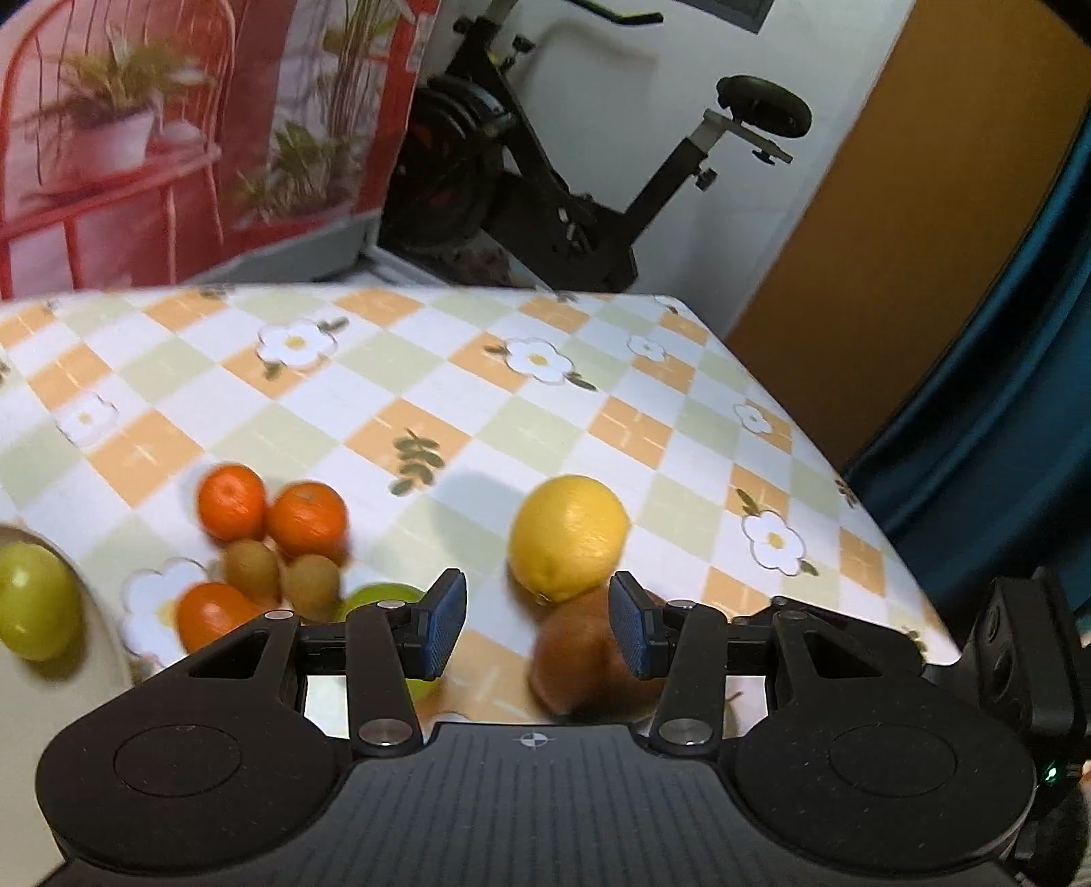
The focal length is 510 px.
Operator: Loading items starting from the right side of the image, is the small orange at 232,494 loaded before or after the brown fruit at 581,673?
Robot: after
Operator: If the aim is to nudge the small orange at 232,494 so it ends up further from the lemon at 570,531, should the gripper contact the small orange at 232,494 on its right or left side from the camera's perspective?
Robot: right
